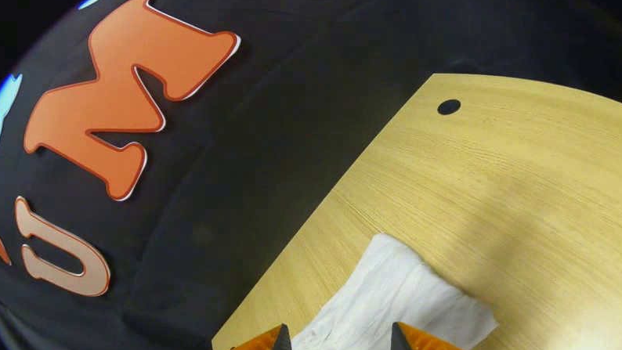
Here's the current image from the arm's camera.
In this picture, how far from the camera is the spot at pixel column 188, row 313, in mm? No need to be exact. 594 mm
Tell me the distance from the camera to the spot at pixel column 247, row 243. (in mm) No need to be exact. 580 mm
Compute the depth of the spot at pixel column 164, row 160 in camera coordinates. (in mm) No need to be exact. 435 mm
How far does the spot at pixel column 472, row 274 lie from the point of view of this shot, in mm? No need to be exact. 246 mm
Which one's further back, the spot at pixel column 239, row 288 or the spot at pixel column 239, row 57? the spot at pixel column 239, row 288
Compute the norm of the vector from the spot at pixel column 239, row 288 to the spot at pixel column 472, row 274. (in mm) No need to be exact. 594 mm
